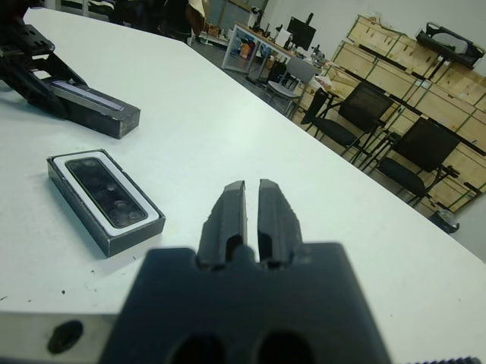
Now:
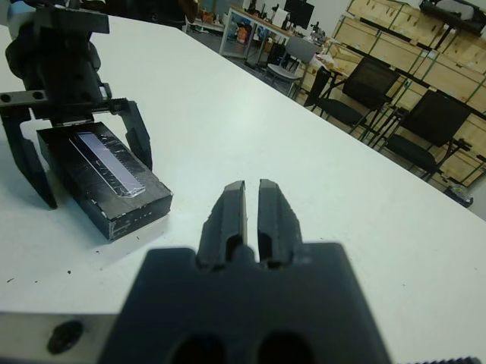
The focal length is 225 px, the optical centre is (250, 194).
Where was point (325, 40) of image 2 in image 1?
[324, 62]
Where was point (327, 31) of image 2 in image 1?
[327, 54]
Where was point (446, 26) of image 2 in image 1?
[441, 58]
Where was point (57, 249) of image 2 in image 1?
[53, 267]
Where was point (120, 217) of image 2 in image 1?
[118, 235]
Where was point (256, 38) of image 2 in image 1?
[258, 54]
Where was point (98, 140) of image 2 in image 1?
moved
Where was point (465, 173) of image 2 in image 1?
[453, 199]
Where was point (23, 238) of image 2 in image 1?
[19, 253]
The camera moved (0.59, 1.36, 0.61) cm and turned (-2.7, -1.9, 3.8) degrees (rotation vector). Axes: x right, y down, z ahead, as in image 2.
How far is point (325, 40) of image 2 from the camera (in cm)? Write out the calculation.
In image 1: (324, 62)
Lens distortion: small
Without the rotation = (324, 62) rotated by (2.7, 1.9, -3.8) degrees = (325, 41)
Shift in y = 41 - 40 = 1 px, too small to triangulate
Depth by eye ≈ 281.3 cm
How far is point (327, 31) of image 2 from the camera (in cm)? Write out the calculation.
In image 1: (327, 54)
Lens distortion: small
Without the rotation = (327, 54) rotated by (2.7, 1.9, -3.8) degrees = (328, 32)
Shift in x = 328 - 327 = 1 px, too small to triangulate
Depth by eye ≈ 304.3 cm
